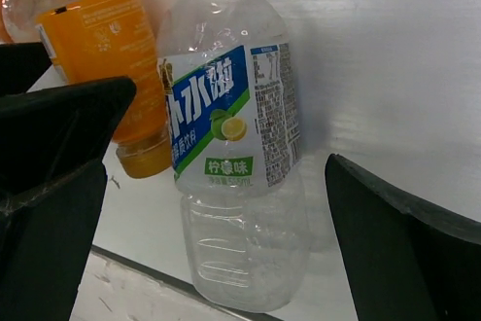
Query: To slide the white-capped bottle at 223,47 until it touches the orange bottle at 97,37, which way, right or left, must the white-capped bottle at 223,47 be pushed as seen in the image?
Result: Left
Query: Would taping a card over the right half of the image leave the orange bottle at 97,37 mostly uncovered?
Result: Yes
